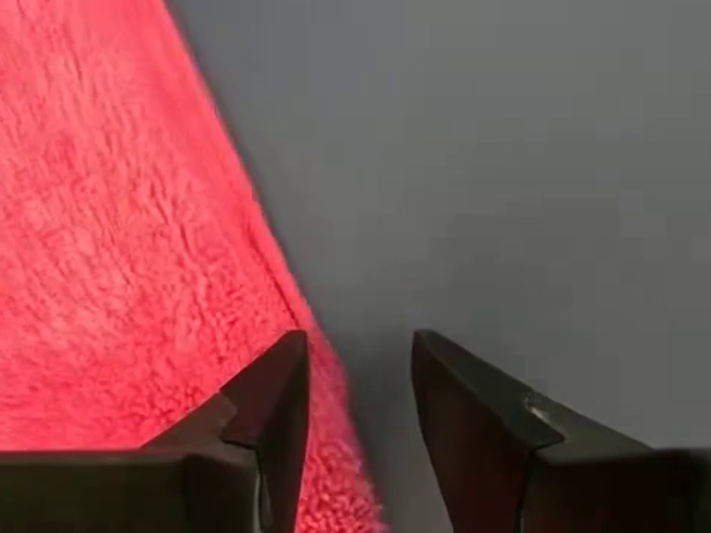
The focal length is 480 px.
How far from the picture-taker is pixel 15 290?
12.2 centimetres

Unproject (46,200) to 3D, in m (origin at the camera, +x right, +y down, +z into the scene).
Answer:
(-0.082, -0.017, 0.120)

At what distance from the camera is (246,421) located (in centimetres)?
6.4

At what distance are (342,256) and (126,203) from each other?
5.7 centimetres

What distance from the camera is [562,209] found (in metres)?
0.12

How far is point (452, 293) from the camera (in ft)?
0.39

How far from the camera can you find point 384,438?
117 millimetres

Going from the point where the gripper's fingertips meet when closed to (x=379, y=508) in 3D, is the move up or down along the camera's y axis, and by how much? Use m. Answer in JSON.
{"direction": "down", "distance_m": 0.039}

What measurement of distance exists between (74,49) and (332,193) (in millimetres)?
76

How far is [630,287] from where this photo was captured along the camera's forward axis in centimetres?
11.5

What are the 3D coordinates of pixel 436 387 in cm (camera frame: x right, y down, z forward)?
(1.5, 2.2, 9.0)

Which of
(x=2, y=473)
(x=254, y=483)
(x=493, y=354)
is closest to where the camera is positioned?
(x=2, y=473)

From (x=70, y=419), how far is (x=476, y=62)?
0.14 metres

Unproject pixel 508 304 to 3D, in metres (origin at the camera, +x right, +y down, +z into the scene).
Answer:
(0.036, 0.009, 0.117)

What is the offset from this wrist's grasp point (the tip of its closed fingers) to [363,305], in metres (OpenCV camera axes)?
(0.001, -0.010, 0.009)

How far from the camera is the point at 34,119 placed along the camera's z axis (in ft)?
0.39

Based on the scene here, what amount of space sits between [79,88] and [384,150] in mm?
80

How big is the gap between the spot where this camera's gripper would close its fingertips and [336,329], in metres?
0.01

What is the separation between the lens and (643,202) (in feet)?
0.38

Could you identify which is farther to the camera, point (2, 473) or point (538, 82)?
point (538, 82)

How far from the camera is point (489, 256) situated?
0.386 feet

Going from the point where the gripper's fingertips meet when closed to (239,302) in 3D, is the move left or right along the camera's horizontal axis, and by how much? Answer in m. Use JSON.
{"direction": "left", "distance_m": 0.030}

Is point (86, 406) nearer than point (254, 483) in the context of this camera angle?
No

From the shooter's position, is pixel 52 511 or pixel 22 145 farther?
pixel 22 145

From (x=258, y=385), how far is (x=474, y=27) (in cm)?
10.2

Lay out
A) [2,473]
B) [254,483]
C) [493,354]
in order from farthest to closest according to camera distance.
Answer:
[493,354] → [254,483] → [2,473]

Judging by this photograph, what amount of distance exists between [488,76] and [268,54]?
0.06 metres
